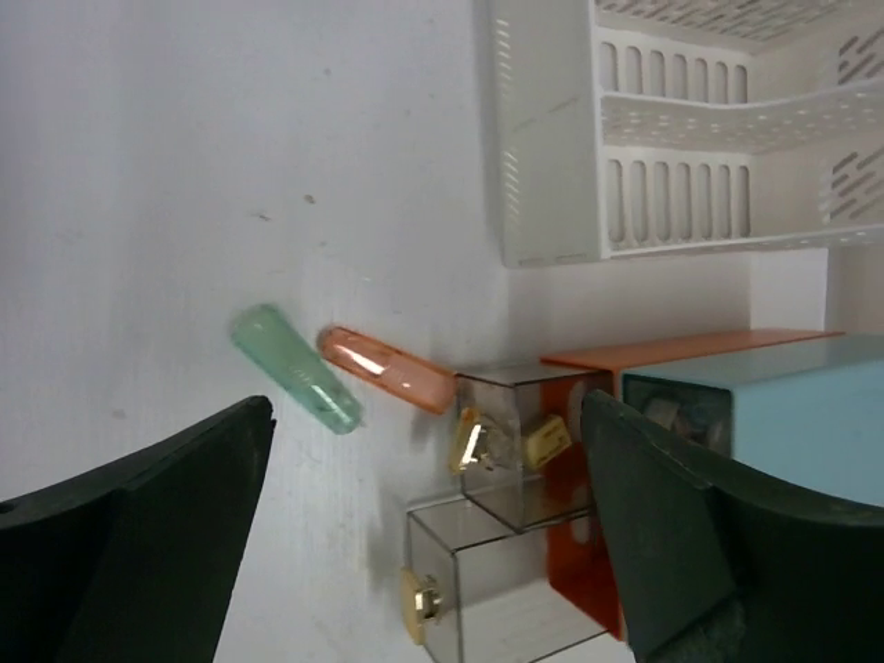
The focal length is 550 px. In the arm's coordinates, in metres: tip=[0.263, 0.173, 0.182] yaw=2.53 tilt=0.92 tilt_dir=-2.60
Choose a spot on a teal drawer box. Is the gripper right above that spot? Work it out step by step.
Teal drawer box: at (793, 410)
Going straight down, the gripper lands at: (298, 359)
Offset right in the picture ≈ 0.188 m
Offset up in the picture ≈ -0.022 m
Picture right, in the arm's axes = (cos(yaw), sin(yaw)) = (cos(2.53), sin(2.53)) = (-0.819, 0.574)
Picture up, in the arm's axes = (-sin(yaw), cos(yaw)) = (-0.574, -0.819)
Move = offset right × picture right + offset up × picture up = 0.188 × (-0.819, 0.574) + (-0.022) × (-0.574, -0.819) = (-0.141, 0.126) m
Goal = tip + move = (0.263, 0.173) + (-0.141, 0.126) = (0.122, 0.299) m
Length of the move = √((-0.141)² + 0.126²) = 0.189 m
Lined up (within 0.02 m)? 0.189 ≥ 0.02, so no
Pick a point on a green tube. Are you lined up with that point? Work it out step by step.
Green tube: at (263, 332)
Going straight down, the gripper lands at: (298, 359)
Offset right in the picture ≈ -0.018 m
Offset up in the picture ≈ 0.015 m
Picture right, in the arm's axes = (cos(yaw), sin(yaw)) = (cos(2.53), sin(2.53)) = (-0.819, 0.574)
Picture up, in the arm's axes = (-sin(yaw), cos(yaw)) = (-0.574, -0.819)
Move = offset right × picture right + offset up × picture up = -0.018 × (-0.819, 0.574) + 0.015 × (-0.574, -0.819) = (0.006, -0.023) m
Goal = tip + move = (0.263, 0.173) + (0.006, -0.023) = (0.269, 0.150) m
Length of the move = √(0.006² + (-0.023)²) = 0.024 m
Lined up (within 0.02 m)? 0.024 ≥ 0.02, so no
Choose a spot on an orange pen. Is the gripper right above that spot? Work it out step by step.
Orange pen: at (406, 376)
Going straight down, the gripper lands at: (298, 359)
Offset right in the picture ≈ 0.059 m
Offset up in the picture ≈ -0.012 m
Picture right, in the arm's axes = (cos(yaw), sin(yaw)) = (cos(2.53), sin(2.53)) = (-0.819, 0.574)
Picture up, in the arm's axes = (-sin(yaw), cos(yaw)) = (-0.574, -0.819)
Move = offset right × picture right + offset up × picture up = 0.059 × (-0.819, 0.574) + (-0.012) × (-0.574, -0.819) = (-0.041, 0.044) m
Goal = tip + move = (0.263, 0.173) + (-0.041, 0.044) = (0.222, 0.217) m
Length of the move = √((-0.041)² + 0.044²) = 0.060 m
Lined up (within 0.02 m)? 0.060 ≥ 0.02, so no
